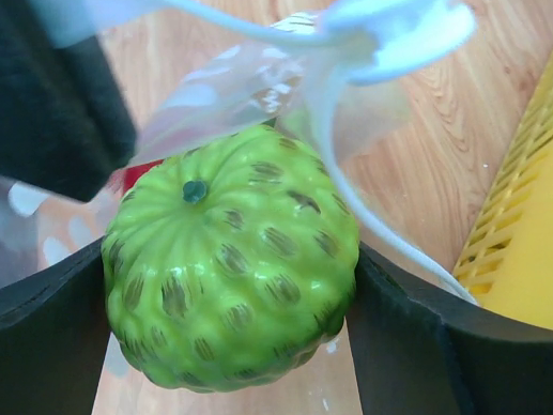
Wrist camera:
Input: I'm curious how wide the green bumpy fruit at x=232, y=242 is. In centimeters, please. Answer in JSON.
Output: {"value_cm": 6.9}
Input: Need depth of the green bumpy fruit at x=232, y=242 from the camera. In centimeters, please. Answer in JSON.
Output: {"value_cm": 9.7}
